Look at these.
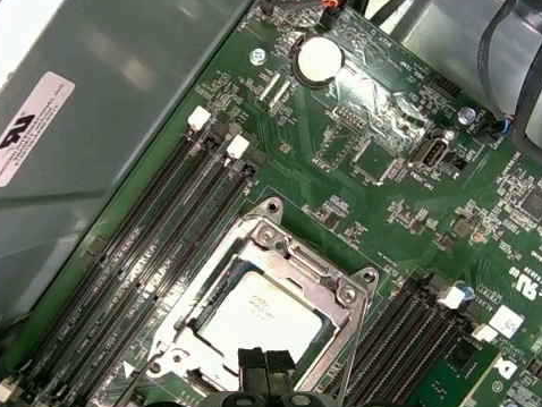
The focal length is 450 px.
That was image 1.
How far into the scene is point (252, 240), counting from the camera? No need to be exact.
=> The camera is 206 mm from point (252, 240).
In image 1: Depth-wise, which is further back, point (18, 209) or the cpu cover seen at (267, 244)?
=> The cpu cover seen at (267, 244) is the farther one.
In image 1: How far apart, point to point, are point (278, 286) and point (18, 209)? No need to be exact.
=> Estimated: 118 mm.
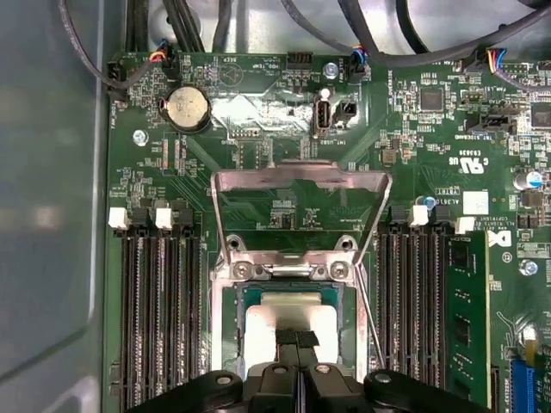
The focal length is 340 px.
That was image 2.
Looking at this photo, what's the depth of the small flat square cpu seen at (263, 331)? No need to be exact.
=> The small flat square cpu seen at (263, 331) sits about 157 mm away.
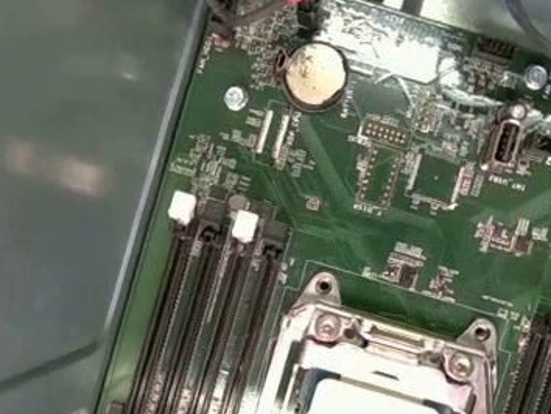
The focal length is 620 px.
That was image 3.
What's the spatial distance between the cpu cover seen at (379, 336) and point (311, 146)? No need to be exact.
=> About 67 mm.
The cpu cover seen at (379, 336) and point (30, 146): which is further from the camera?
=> The cpu cover seen at (379, 336), by depth.
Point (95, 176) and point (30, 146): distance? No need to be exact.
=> My estimate is 38 mm.
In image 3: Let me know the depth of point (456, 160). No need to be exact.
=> Maybe 205 mm.
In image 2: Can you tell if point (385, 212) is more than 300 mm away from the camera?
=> No
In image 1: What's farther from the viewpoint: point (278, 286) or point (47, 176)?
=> The farther one is point (278, 286).
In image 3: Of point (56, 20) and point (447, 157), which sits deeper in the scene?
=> Point (447, 157) is further away.
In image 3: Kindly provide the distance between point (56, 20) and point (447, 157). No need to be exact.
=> Estimated: 129 mm.
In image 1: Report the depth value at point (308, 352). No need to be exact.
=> 211 mm from the camera.
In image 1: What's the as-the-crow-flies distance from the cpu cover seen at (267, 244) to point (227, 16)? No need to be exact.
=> Approximately 102 mm.
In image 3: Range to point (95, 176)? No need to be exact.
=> I'd estimate 167 mm.
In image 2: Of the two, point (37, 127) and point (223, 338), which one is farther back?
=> I'd go with point (223, 338).
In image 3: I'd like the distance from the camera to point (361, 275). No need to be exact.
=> About 206 mm from the camera.
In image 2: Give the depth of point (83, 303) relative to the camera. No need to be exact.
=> 151 mm, roughly.
